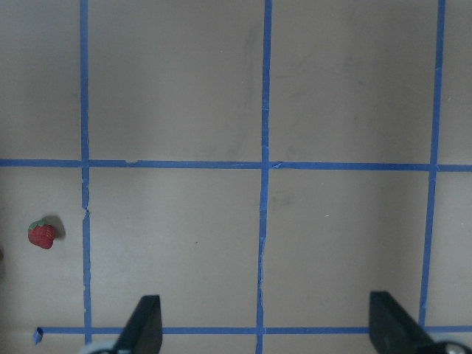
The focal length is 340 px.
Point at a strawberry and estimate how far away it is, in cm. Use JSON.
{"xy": [41, 234], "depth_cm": 43.7}
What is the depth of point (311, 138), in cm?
46.6
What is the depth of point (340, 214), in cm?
47.7
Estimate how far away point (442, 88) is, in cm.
46.5
